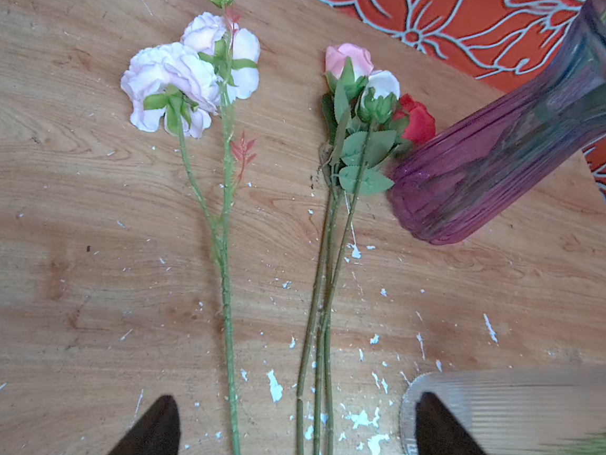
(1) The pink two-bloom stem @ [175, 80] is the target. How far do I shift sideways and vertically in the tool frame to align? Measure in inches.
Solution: 3.6in left, then 1.9in up
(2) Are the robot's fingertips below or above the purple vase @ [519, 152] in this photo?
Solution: below
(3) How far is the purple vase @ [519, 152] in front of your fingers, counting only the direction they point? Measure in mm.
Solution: 216mm
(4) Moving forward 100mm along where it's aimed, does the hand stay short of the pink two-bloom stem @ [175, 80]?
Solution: yep
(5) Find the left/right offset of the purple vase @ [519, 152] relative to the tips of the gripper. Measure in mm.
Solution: 188mm right
